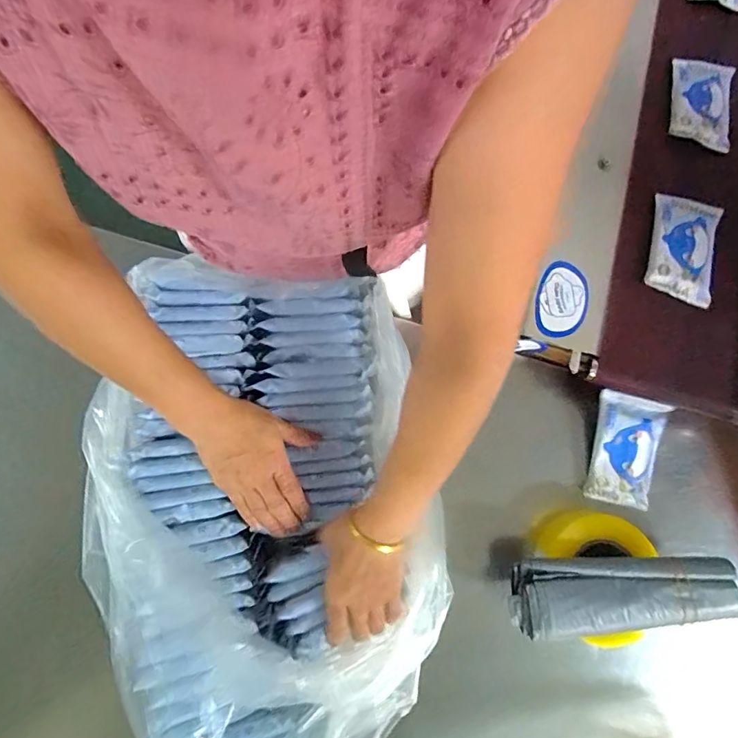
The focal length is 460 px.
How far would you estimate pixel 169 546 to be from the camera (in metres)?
0.52

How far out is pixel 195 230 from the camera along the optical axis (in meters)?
0.36

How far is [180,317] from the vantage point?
0.57 meters

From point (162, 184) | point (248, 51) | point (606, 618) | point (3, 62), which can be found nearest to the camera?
point (248, 51)

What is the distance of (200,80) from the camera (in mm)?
196

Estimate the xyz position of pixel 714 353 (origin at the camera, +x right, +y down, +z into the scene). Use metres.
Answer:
(0.446, -0.021, 0.549)

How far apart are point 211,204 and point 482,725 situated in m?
0.65

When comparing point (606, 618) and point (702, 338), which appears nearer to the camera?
point (606, 618)

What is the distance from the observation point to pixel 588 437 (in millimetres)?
602

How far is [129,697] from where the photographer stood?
0.49 metres

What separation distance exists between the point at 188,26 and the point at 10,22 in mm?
97

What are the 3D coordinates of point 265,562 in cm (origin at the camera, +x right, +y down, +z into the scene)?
(-11.3, 21.5, 54.9)

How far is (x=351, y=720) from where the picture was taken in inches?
18.88

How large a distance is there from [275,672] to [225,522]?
15.3 cm

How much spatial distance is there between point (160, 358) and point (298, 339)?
0.571ft

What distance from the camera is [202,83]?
0.645ft

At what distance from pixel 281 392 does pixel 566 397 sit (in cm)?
38.9

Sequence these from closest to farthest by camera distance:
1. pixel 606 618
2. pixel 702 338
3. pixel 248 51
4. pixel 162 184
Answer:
pixel 248 51
pixel 162 184
pixel 606 618
pixel 702 338

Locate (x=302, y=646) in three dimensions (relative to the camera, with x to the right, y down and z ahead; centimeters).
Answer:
(-6.3, 27.7, 49.3)

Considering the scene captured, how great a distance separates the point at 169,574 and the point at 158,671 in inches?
3.51

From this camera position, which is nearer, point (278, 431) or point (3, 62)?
point (3, 62)

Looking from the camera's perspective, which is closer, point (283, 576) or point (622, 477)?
point (283, 576)

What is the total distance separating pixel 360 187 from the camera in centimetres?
27.9
